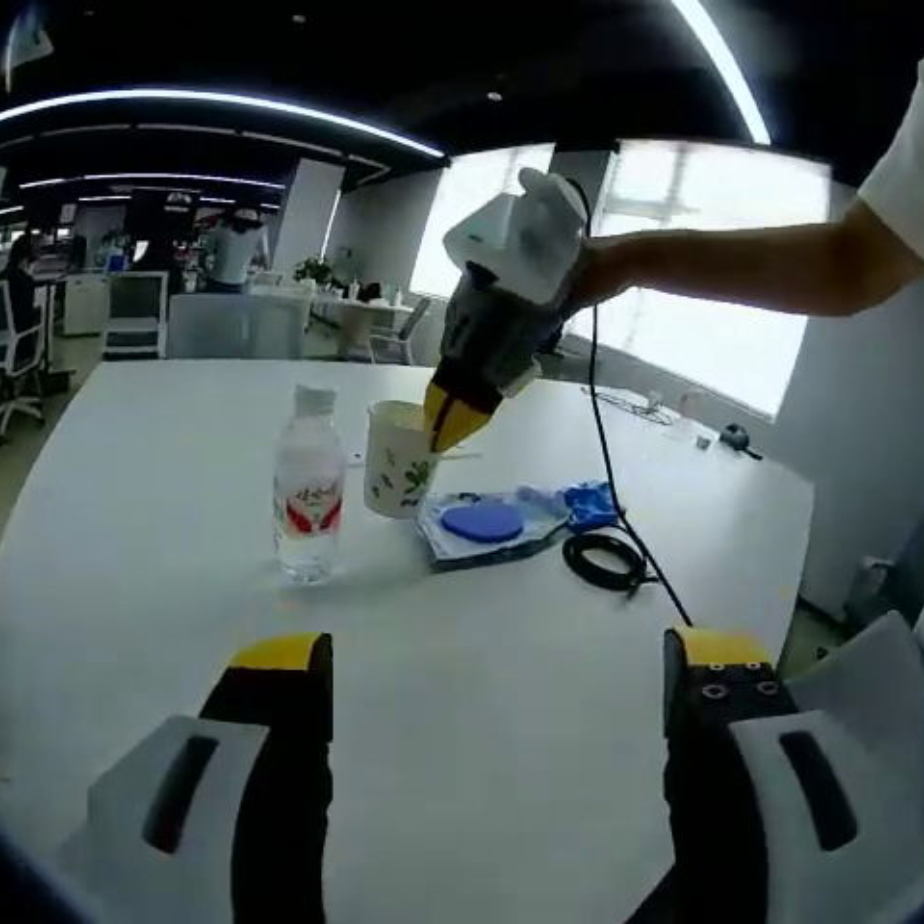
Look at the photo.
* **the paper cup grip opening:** 0.06 m.
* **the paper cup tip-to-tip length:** 0.10 m.
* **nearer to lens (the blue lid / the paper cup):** The paper cup.
